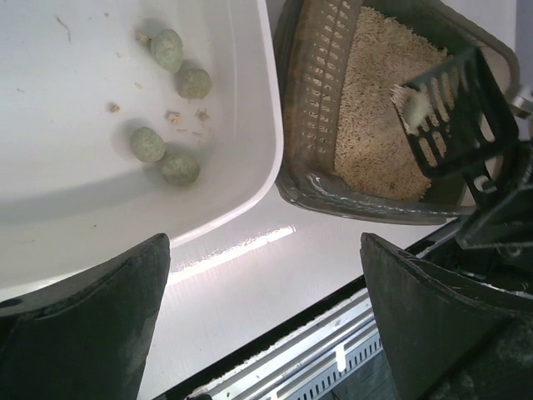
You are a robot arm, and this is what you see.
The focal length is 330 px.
<question>To slip past the white tray located at (80, 202) without contact, should the gripper travel along the right or left part of the frame? Format: JSON</question>
<answer>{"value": "right"}</answer>
<question>Moving the white tray located at (80, 202) which way, left or right, would make it less off-centre in the picture? Format: JSON</question>
<answer>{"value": "right"}</answer>
